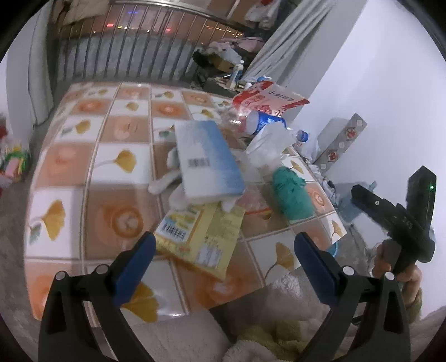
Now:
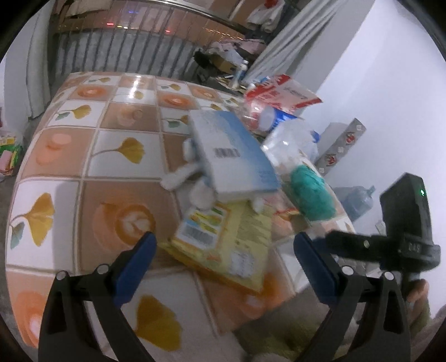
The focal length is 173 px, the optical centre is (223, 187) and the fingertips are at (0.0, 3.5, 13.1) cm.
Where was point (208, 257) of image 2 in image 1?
[180, 249]
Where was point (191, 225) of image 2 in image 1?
[169, 223]
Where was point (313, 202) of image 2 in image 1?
[289, 202]
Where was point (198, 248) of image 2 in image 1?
[172, 241]
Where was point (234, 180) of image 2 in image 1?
[202, 186]
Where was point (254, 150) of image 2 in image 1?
[224, 158]
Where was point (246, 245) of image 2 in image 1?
[215, 240]
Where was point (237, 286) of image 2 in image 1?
[205, 273]
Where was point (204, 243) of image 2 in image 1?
[178, 238]
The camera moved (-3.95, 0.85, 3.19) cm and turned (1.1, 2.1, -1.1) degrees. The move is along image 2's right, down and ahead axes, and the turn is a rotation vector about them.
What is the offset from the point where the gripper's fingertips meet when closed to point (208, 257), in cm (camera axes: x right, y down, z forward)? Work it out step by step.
Same point in image 1: (180, 249)
Lens distortion: too large to triangulate
Estimated depth ≈ 13.1 cm
Right of the camera ≈ -1.2 cm
Down from the camera ≈ 5.7 cm
From the fingertips = (right, down, depth) − fingertips = (-1.2, 5.7, 13.1) − (0.0, 3.5, 13.1) = (-1.2, 2.2, 0.0) cm
If I closed now, would that point be between the fingertips? no
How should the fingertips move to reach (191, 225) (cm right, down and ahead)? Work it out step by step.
Same point in image 1: (169, 223)
Lens distortion: too large to triangulate
Estimated depth ≈ 14.5 cm
Right of the camera = (x − centre x) × depth / focal length = (191 − 223) × 14.5 / 173 = -2.7 cm
Down from the camera = (y − centre y) × depth / focal length = (225 − 187) × 14.5 / 173 = 3.2 cm
From the fingertips = (right, down, depth) − fingertips = (-2.7, 3.2, 14.5) − (0.0, 3.5, 13.1) = (-2.7, -0.3, 1.4) cm
If I closed now, would that point be between the fingertips? maybe
